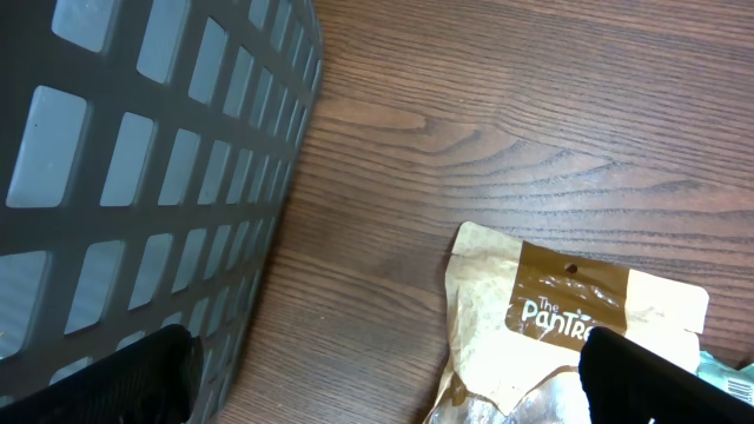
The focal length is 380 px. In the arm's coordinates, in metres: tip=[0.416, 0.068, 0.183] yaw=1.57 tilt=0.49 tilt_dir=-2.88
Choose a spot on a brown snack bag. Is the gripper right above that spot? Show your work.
Brown snack bag: pixel (533, 295)
Going straight down, the gripper lands at: (412, 264)
Gap right in the image ≈ 0.078 m
Gap up in the image ≈ -0.015 m
Image right, in the arm's axes = (cos(yaw), sin(yaw)) = (cos(1.57), sin(1.57)) = (0.001, 1.000)
Image up, in the arm's axes = (-sin(yaw), cos(yaw)) = (-1.000, 0.001)
Move = gap right × image right + gap up × image up = 0.078 × (0.001, 1.000) + (-0.015) × (-1.000, 0.001) = (0.015, 0.078) m
Goal = tip + move = (0.416, 0.068) + (0.015, 0.078) = (0.431, 0.146) m
Distance to move = √(0.015² + 0.078²) = 0.079 m
Lined up (within 0.02 m)? 0.079 ≥ 0.02, so no
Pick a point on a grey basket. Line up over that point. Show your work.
Grey basket: pixel (158, 90)
Going straight down, the gripper lands at: (412, 264)
Gap right in the image ≈ -0.066 m
Gap up in the image ≈ 0.070 m
Image right, in the arm's axes = (cos(yaw), sin(yaw)) = (cos(1.57), sin(1.57)) = (0.001, 1.000)
Image up, in the arm's axes = (-sin(yaw), cos(yaw)) = (-1.000, 0.001)
Move = gap right × image right + gap up × image up = -0.066 × (0.001, 1.000) + 0.070 × (-1.000, 0.001) = (-0.070, -0.066) m
Goal = tip + move = (0.416, 0.068) + (-0.070, -0.066) = (0.346, 0.002) m
Distance to move = √((-0.070)² + (-0.066)²) = 0.096 m
Already lined up (within 0.02 m)? 0.096 ≥ 0.02, so no
